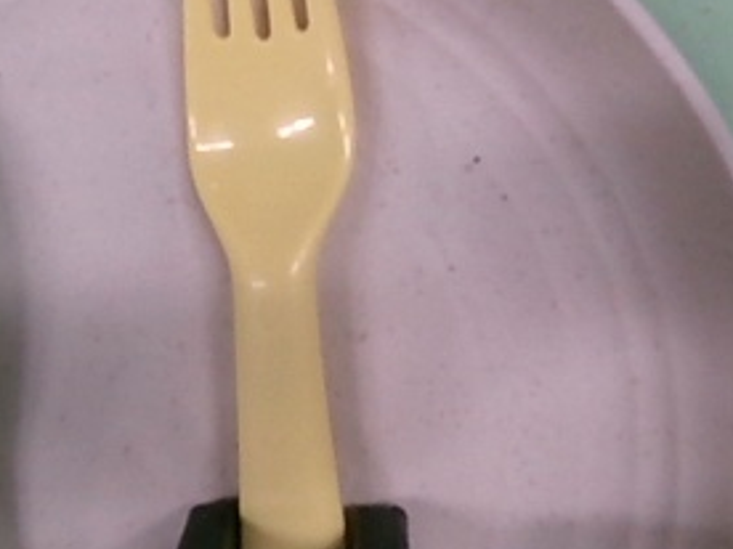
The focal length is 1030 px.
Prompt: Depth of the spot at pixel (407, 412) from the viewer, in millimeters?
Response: 160 millimeters

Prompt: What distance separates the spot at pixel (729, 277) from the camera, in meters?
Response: 0.142 meters

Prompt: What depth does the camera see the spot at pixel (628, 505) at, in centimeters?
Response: 15.9 centimeters

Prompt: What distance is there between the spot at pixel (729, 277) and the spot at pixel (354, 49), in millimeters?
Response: 63 millimeters

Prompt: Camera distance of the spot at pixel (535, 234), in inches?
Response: 6.2 inches

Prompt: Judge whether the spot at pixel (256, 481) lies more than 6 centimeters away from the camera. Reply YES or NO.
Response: YES

